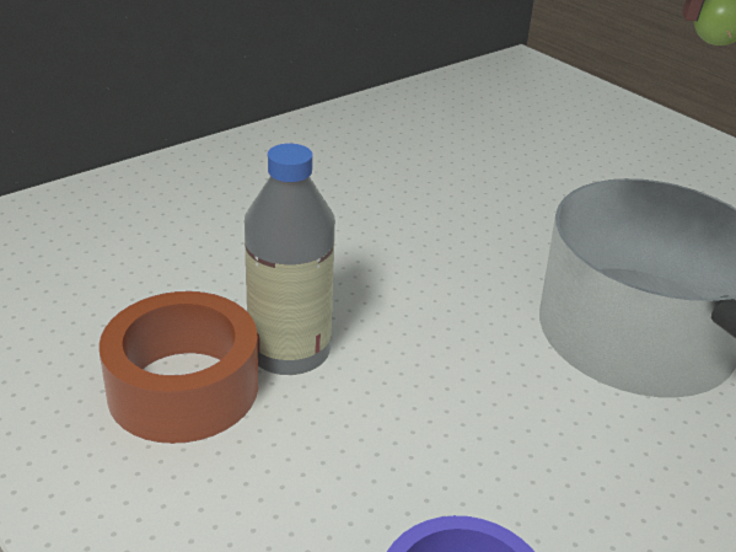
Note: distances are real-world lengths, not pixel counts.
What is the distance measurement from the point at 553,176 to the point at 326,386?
1.329 ft

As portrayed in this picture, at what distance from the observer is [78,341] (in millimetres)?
682

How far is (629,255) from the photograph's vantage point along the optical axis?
0.78 m

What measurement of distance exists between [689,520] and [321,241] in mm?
305

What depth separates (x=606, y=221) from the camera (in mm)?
758

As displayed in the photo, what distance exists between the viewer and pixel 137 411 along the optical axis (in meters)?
0.59

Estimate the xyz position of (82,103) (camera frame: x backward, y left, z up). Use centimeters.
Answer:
(-84.7, 27.2, 16.5)

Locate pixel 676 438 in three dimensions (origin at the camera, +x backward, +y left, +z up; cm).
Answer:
(-62.8, -22.2, -11.7)

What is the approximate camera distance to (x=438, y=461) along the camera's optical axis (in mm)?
601

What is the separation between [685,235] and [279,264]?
1.207 ft

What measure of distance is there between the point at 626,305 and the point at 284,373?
25.5 cm

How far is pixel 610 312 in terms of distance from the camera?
63.4 centimetres

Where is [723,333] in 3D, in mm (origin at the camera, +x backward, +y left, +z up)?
(-629, -258, -42)

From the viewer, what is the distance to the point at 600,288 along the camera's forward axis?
2.068 ft

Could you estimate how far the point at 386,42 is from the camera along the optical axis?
1.06 metres

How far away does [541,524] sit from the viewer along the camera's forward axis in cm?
56.2
